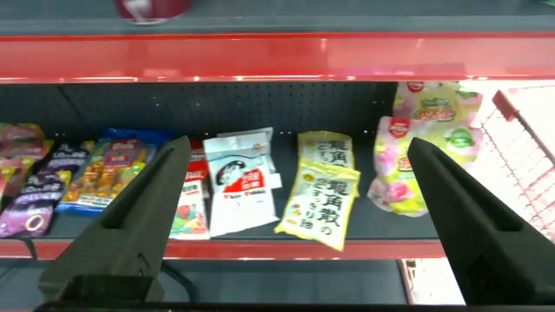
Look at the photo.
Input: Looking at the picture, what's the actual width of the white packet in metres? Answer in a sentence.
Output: The width of the white packet is 0.12 metres.
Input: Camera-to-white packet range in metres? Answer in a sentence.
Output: The camera is separated from the white packet by 0.61 metres.
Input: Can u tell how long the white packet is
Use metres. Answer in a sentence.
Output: The actual length of the white packet is close to 0.21 metres.
